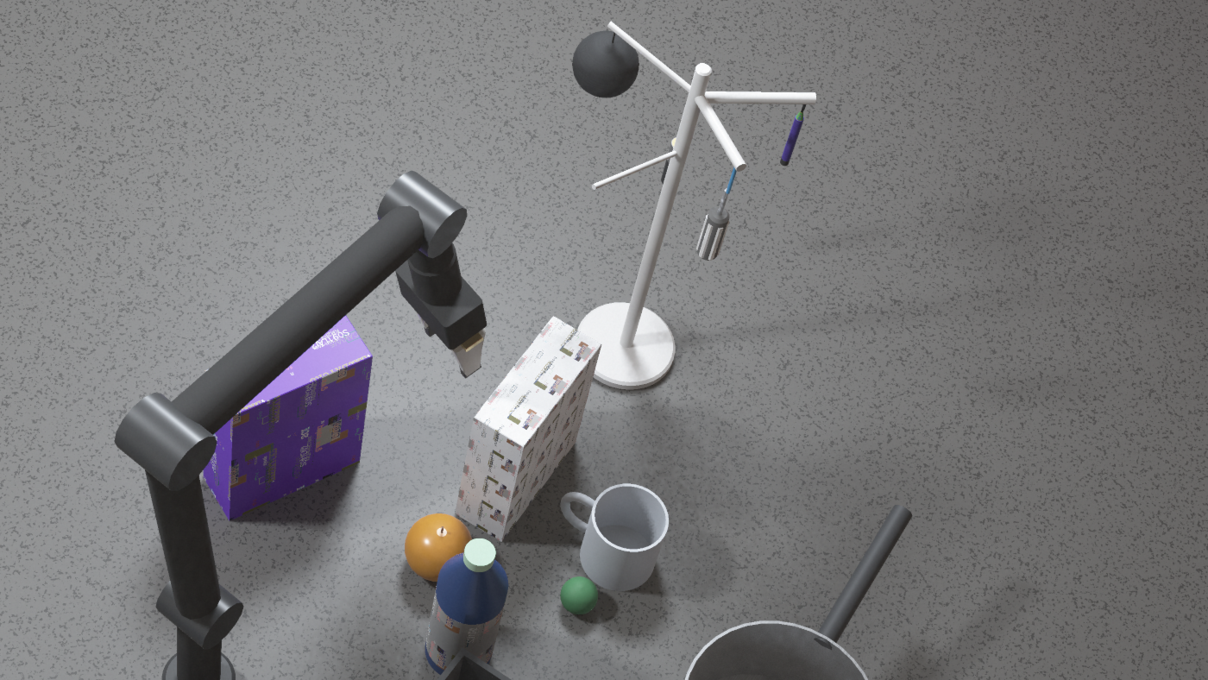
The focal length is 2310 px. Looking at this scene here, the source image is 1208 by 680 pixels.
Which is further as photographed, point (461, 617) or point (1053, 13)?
point (1053, 13)

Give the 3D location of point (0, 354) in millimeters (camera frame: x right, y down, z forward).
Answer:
(-654, 15, 2503)

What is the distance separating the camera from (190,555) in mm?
2010

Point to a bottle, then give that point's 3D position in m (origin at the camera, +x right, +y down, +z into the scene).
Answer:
(467, 606), at (-0.133, 0.259, 2.244)

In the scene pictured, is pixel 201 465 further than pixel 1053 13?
No

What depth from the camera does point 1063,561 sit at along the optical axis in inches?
100.80

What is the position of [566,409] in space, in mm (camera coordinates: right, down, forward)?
(-39, 72, 2403)

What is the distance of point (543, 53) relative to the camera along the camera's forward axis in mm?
2861

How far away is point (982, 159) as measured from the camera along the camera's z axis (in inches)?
113.11

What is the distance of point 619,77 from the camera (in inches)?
89.57

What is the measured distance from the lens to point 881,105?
2897 millimetres

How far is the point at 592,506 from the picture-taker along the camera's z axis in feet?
7.946

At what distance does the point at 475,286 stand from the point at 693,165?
0.333 m

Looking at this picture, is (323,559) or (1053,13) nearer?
(323,559)

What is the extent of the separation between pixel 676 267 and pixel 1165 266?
2.007 ft

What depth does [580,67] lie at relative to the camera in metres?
2.280

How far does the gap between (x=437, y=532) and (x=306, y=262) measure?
16.26 inches

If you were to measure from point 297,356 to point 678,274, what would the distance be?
833mm
